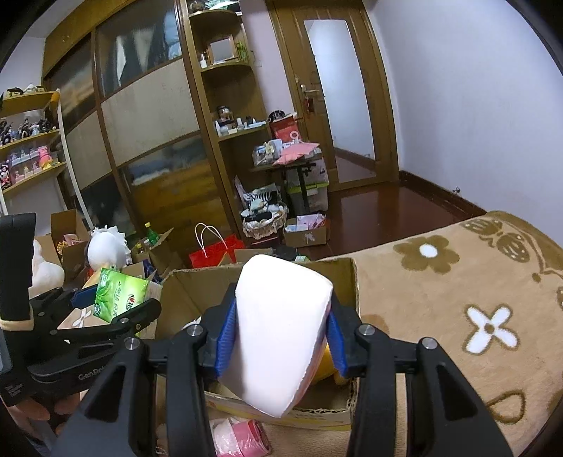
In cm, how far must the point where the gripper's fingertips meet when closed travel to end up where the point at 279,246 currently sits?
107.0

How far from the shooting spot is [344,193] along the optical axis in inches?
75.21

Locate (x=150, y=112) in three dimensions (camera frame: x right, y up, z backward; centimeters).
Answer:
(-75.8, 70.3, -94.8)

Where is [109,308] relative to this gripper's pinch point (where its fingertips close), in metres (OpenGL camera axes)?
(-0.159, -0.033, -0.016)

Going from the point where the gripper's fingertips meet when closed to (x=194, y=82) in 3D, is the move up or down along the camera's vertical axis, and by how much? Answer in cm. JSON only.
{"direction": "up", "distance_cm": 85.7}

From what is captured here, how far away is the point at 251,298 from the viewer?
96 millimetres

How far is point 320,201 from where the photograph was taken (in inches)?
59.73

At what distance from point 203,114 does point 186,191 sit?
20.14 inches

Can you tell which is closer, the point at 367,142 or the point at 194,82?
the point at 194,82

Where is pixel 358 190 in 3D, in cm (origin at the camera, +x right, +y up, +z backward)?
(71.8, 40.0, -190.6)

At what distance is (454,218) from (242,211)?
4.858 ft

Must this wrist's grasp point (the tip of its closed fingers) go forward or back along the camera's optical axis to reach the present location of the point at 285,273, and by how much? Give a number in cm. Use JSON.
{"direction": "back", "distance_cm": 3.1}

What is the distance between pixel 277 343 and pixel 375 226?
140.2 centimetres

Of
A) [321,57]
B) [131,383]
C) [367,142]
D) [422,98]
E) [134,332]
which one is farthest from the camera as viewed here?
[367,142]

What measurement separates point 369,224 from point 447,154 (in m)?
0.842

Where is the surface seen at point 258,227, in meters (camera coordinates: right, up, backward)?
(-0.119, 0.035, -1.178)

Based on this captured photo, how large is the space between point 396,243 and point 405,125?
1807 millimetres

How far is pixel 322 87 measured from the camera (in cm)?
148.7

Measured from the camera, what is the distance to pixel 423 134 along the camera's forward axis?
53.47 inches

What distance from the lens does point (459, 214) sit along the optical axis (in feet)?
3.831

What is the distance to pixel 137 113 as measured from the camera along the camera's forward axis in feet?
3.063

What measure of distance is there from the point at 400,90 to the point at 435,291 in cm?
196.6

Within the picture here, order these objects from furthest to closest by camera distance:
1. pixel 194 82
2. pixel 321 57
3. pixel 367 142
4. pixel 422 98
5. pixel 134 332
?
pixel 367 142, pixel 321 57, pixel 422 98, pixel 194 82, pixel 134 332

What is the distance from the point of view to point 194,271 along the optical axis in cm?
26.2

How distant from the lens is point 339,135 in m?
1.734

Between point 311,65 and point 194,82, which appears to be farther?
point 311,65

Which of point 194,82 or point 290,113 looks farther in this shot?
point 290,113
